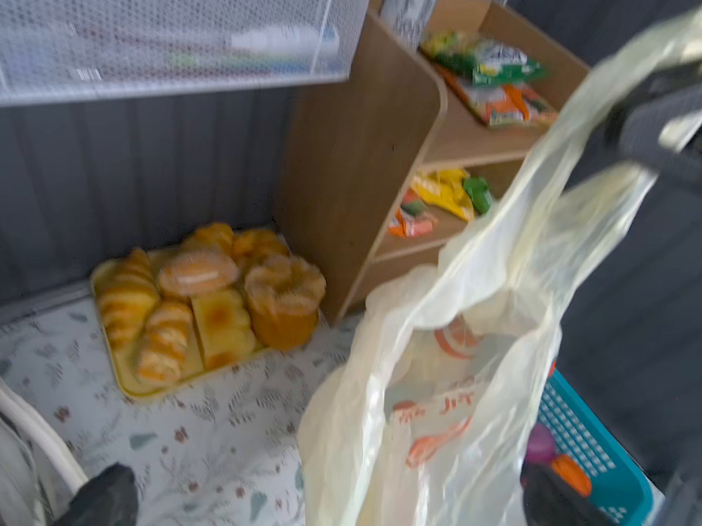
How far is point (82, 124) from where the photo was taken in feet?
1.417

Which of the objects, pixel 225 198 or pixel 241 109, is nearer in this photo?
pixel 241 109

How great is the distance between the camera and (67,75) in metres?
0.281

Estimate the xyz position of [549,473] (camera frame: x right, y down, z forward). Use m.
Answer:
(0.044, 0.044, 0.090)

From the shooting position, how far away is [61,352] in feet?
1.629

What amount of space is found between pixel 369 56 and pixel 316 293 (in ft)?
0.984

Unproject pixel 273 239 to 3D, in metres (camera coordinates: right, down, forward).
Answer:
(-0.136, -0.037, 0.669)

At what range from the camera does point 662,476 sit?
704 millimetres

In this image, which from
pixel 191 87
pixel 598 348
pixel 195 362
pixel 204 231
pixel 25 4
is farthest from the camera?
pixel 598 348

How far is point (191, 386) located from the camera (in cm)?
52.6

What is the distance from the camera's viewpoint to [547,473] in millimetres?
90

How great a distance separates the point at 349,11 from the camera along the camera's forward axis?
39.5cm

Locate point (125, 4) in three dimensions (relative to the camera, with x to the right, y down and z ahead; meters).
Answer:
(-0.163, -0.175, 0.274)

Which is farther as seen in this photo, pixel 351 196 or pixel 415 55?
pixel 351 196

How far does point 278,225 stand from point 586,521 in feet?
2.325

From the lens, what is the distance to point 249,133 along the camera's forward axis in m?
0.595

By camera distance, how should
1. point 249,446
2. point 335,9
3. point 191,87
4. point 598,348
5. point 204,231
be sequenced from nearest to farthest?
point 191,87
point 335,9
point 249,446
point 204,231
point 598,348

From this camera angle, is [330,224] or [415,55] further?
[330,224]

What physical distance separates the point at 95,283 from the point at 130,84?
35.6cm

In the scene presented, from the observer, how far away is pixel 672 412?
67.9 centimetres

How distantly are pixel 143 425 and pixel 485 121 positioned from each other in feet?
1.888

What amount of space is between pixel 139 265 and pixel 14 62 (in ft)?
1.140

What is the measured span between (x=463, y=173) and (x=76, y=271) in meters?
0.642
